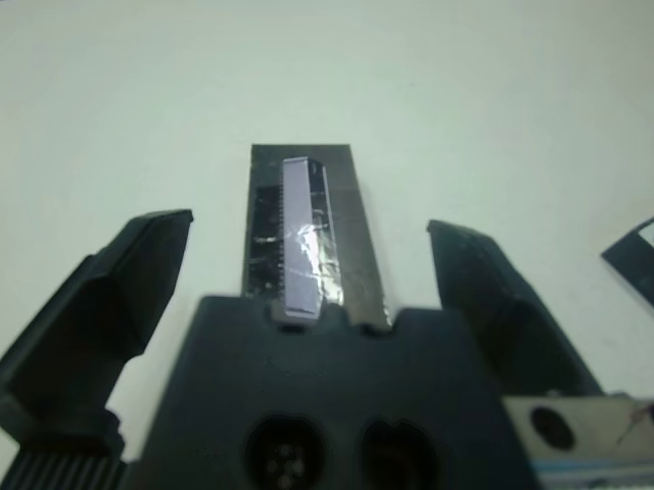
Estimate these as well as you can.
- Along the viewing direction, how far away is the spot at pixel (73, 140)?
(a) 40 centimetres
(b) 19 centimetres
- b
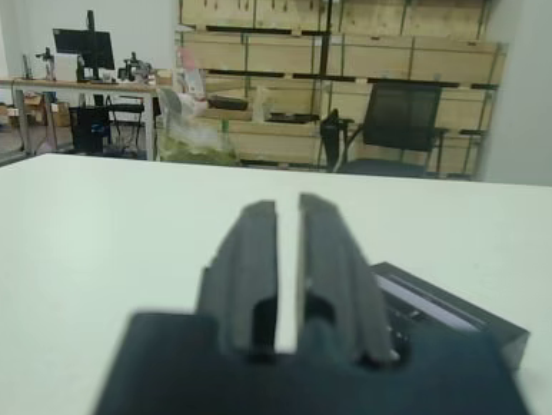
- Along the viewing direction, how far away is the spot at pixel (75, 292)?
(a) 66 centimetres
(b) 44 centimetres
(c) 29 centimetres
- c
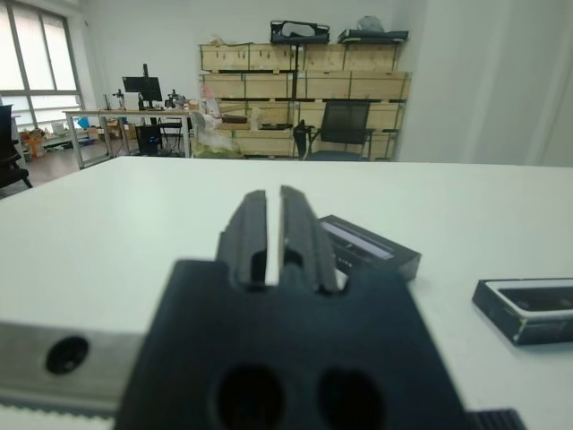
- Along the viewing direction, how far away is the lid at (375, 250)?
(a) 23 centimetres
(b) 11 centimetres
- a
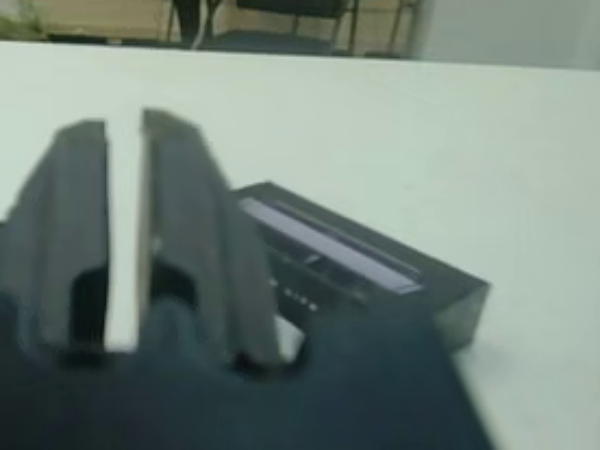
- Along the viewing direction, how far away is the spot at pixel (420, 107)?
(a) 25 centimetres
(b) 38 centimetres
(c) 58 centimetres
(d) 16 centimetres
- c
